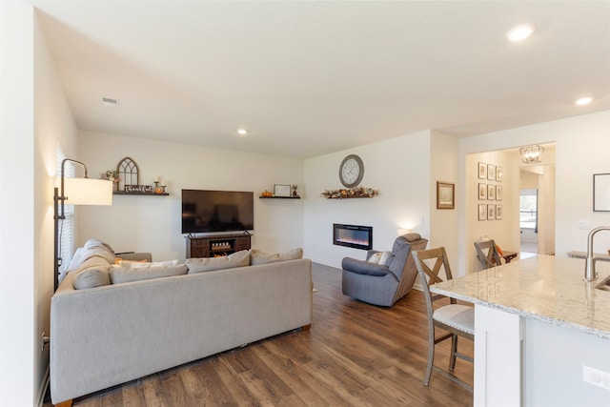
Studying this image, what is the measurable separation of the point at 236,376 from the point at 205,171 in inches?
176

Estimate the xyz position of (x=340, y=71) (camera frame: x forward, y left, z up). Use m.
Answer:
(2.60, -0.33, 1.20)

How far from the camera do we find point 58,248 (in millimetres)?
2576

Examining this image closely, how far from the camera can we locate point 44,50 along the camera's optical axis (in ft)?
6.93

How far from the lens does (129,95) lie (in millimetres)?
3223

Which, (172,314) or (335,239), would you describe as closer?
(172,314)

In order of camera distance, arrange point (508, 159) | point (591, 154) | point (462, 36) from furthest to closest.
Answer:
point (508, 159)
point (591, 154)
point (462, 36)

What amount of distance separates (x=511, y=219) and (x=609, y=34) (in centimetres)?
529

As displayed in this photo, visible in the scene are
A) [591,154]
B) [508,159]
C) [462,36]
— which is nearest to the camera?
[462,36]

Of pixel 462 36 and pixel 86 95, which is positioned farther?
pixel 86 95

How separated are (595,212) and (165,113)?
585 centimetres

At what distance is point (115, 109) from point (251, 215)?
10.6 feet

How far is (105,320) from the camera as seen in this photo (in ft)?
6.79

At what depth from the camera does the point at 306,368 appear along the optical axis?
2.43 m

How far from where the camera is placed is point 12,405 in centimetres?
174

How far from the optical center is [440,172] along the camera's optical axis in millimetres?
4844

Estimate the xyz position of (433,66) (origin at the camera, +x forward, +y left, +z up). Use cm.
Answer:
(248, -111, 119)

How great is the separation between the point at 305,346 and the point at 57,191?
2.58 metres

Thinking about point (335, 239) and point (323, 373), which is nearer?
point (323, 373)

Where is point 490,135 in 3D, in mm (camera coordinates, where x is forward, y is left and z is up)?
(4797, -3114, 1137)

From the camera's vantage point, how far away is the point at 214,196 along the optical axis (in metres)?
5.76

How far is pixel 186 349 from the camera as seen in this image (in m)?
2.40

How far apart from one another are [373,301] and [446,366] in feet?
4.79
